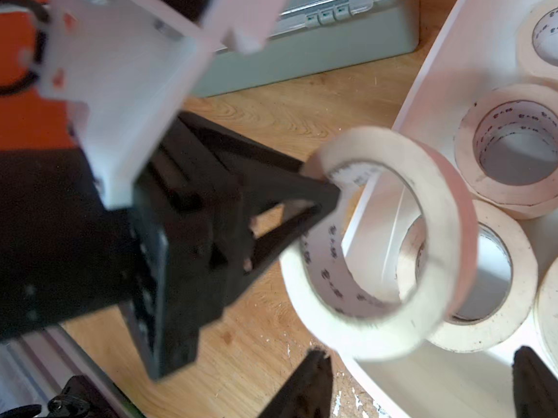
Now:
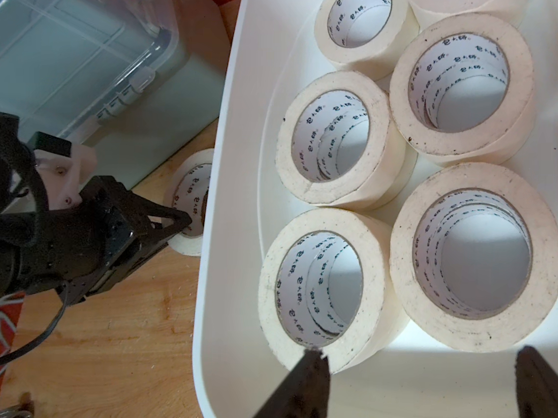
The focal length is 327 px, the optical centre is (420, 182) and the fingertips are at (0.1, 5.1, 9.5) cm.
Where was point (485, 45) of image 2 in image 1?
out of view
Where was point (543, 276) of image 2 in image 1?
out of view
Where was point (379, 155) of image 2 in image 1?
out of view
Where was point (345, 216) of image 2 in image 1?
[511, 223]
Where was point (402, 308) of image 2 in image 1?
[540, 333]
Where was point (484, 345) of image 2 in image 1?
out of view
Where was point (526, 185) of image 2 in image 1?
out of view
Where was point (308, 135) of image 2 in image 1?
[486, 128]
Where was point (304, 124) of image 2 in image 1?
[490, 117]
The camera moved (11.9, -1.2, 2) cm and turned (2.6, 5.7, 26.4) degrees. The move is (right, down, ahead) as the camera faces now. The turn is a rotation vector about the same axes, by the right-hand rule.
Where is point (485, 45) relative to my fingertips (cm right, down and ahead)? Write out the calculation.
In image 1: out of view, so can't triangulate
Depth by eye ~ 26.4 cm
Right of the camera ~ 5.2 cm
Down from the camera ~ -10.3 cm
From the fingertips = (right, down, depth) - fingertips = (5.2, -10.3, 26.4) - (0.1, 5.1, 9.5) = (5.1, -15.4, 16.9) cm
Between the fingers? no
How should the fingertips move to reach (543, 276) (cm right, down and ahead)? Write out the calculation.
In image 1: out of view, so can't triangulate
Depth by eye ~ 20.2 cm
Right of the camera ~ 7.6 cm
Down from the camera ~ 5.5 cm
From the fingertips = (right, down, depth) - fingertips = (7.6, 5.5, 20.2) - (0.1, 5.1, 9.5) = (7.5, 0.4, 10.7) cm
Between the fingers? no
